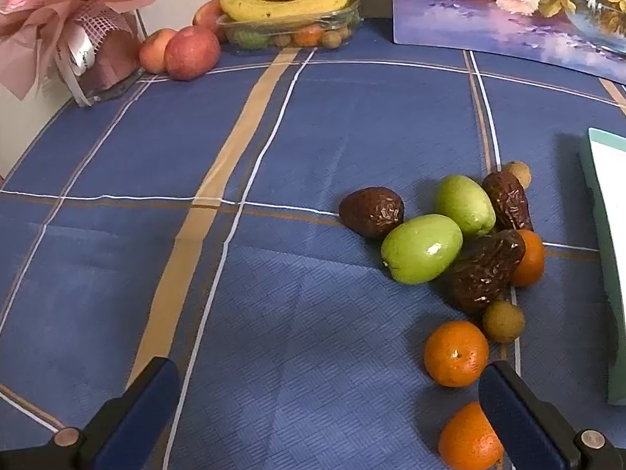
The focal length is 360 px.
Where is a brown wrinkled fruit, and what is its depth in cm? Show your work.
Location: (370, 211)
Endpoints: (349, 228), (396, 193)
Span in pixels = sqrt((396 - 349)^2 + (228 - 193)^2) = 59 px
Real span: about 3.8 cm
Depth = focal length * real span / span in pixels = 360 * 3.8 / 59 = 23.2 cm
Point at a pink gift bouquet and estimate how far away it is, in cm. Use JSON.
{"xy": [64, 10], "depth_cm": 24.3}
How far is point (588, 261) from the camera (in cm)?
21.1
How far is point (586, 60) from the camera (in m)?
0.328
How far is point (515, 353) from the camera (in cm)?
18.8
